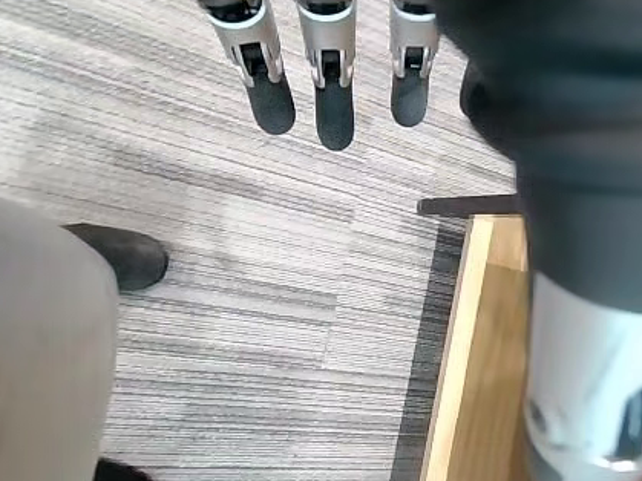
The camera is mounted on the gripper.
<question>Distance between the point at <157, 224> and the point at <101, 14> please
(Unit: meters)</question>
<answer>0.235 meters</answer>
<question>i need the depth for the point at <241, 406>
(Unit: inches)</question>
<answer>23.5 inches</answer>
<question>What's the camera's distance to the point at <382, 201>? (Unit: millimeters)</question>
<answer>649 millimeters</answer>
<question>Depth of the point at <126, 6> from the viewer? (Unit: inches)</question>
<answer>20.2 inches</answer>
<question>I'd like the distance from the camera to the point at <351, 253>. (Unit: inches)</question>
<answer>25.1 inches</answer>
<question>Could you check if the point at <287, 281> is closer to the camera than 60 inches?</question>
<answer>Yes</answer>
